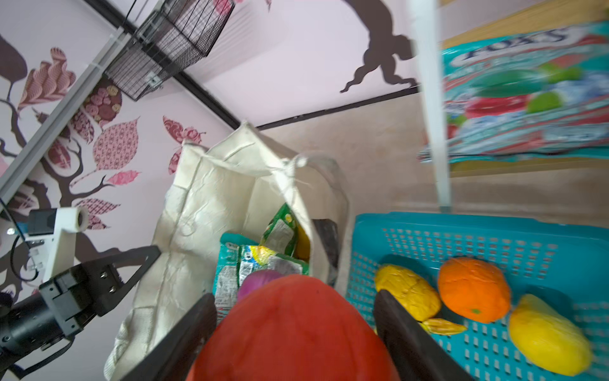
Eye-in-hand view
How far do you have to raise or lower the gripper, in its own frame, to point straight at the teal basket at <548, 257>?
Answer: The up/down offset of the teal basket at <548, 257> from the tool axis, in the end effector's frame, is 3.0 in down.
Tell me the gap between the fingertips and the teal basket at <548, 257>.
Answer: The fingertips are 11.4 in from the teal basket at <548, 257>.
